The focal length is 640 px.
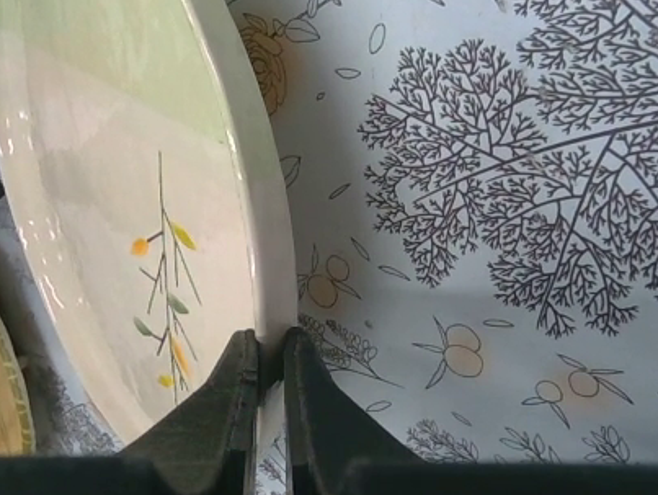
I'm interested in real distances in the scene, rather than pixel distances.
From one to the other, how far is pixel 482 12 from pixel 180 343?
13.6 cm

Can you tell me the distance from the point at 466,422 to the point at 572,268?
55 mm

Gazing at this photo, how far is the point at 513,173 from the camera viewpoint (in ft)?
0.473

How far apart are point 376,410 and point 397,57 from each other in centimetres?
10.2

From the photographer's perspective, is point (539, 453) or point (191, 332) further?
point (191, 332)

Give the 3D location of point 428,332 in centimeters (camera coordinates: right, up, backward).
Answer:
(2.6, -2.3, -17.3)

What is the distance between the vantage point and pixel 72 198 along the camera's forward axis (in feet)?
0.827

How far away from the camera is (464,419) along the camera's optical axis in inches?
6.83

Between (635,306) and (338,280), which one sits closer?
(635,306)

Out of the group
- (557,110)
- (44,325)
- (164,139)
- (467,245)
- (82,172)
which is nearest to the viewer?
(557,110)

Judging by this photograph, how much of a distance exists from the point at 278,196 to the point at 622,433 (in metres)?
0.093

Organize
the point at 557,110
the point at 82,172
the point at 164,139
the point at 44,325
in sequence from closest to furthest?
1. the point at 557,110
2. the point at 164,139
3. the point at 82,172
4. the point at 44,325

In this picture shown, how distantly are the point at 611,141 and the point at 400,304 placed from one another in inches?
2.70

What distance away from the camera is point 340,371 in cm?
19.9

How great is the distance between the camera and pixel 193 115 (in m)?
0.169

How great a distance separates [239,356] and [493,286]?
0.067m

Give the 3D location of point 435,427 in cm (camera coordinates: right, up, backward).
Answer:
(3.0, -5.0, -18.1)

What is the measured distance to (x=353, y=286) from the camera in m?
0.185

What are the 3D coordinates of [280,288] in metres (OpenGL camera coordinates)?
(-0.011, -0.009, -0.138)

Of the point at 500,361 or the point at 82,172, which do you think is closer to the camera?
the point at 500,361

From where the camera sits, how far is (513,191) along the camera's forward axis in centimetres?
14.5

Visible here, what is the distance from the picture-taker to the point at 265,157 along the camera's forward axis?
0.134m

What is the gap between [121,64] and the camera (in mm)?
194
